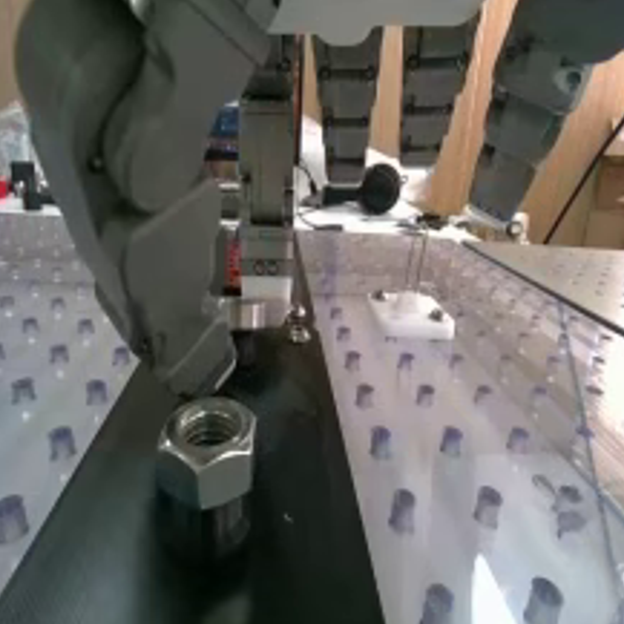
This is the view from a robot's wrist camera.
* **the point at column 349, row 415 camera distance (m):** 0.137
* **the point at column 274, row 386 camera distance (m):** 0.132
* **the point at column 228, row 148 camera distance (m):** 0.969
